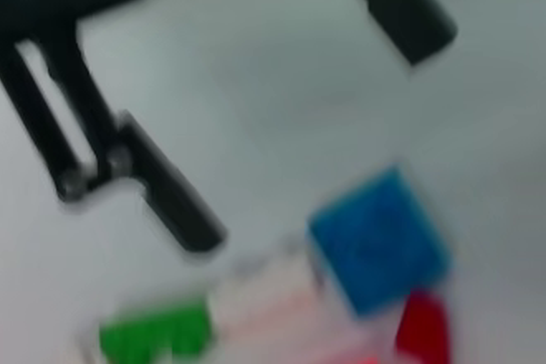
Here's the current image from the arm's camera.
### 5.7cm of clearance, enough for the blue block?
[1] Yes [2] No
1

